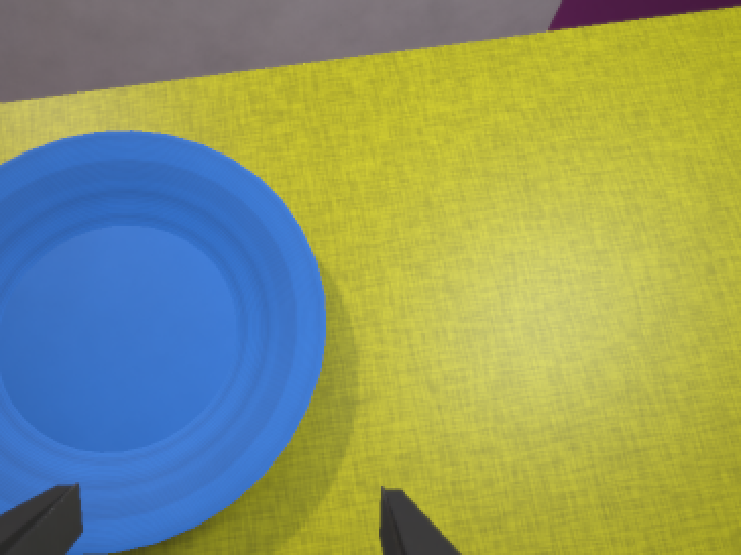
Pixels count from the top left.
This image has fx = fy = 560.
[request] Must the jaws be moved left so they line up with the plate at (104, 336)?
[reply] Yes.
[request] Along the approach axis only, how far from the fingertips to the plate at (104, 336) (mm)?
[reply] About 165mm.
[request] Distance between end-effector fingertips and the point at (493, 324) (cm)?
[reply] About 20.9cm.
